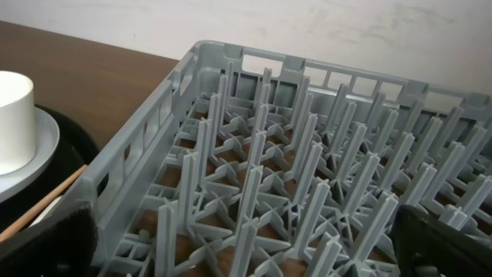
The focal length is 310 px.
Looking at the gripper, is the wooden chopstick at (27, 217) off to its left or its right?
It's left for the wooden chopstick at (27, 217).

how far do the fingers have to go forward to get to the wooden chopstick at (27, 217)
5.0 in more.

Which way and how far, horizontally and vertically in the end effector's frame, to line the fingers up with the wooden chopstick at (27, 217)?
You'd move 7.3 in to the left and 4.9 in down.

